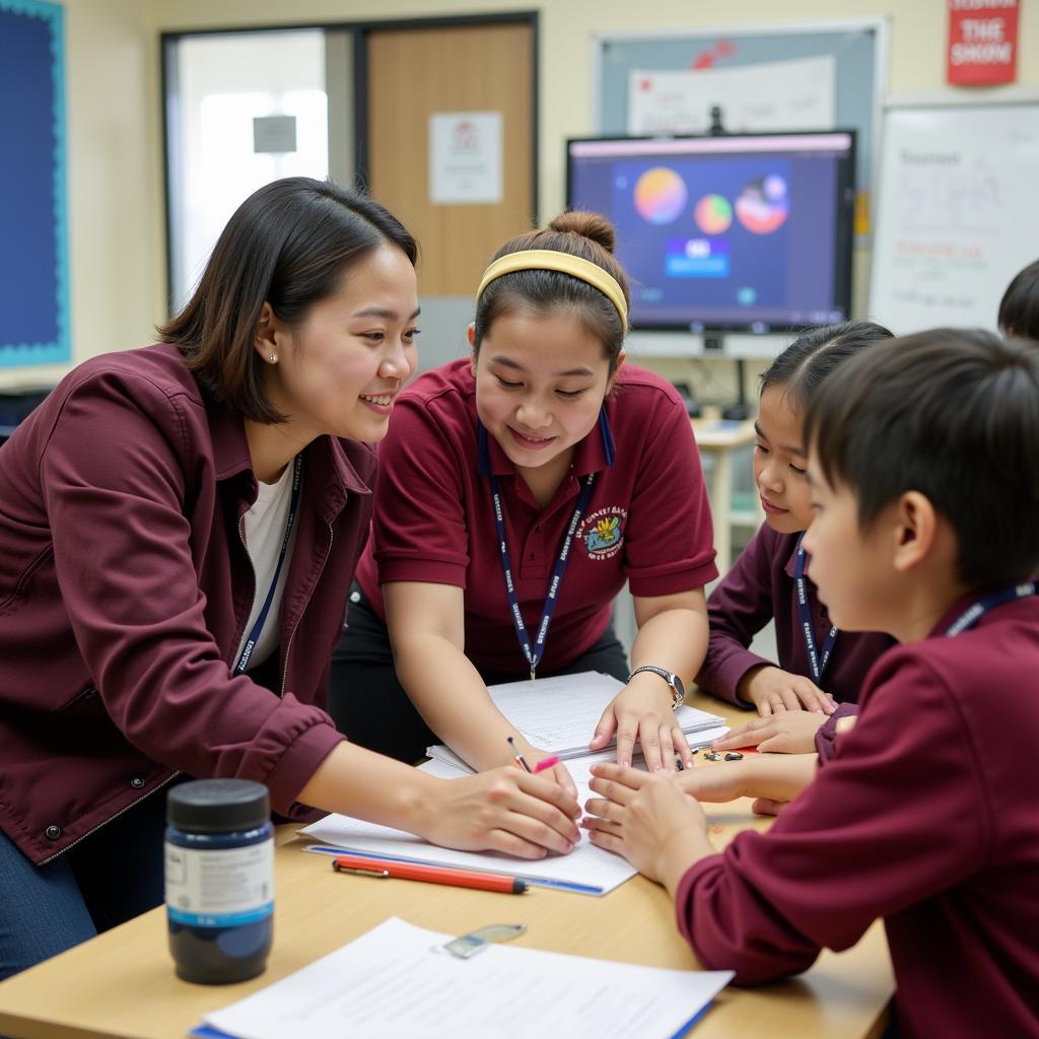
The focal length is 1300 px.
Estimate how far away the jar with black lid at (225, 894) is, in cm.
95.4
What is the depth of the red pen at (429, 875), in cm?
117.6
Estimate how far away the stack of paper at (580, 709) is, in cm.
170.4
